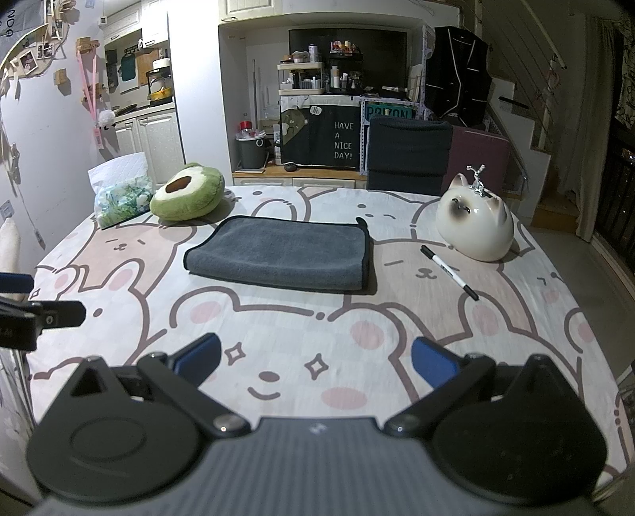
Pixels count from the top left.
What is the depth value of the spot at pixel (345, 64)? About 1759 millimetres.
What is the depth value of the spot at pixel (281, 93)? About 1876 millimetres.
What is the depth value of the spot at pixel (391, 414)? About 278 millimetres.
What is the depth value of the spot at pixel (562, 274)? About 1581 millimetres.
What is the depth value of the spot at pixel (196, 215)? About 579 millimetres.
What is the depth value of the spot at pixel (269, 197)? About 683 millimetres.
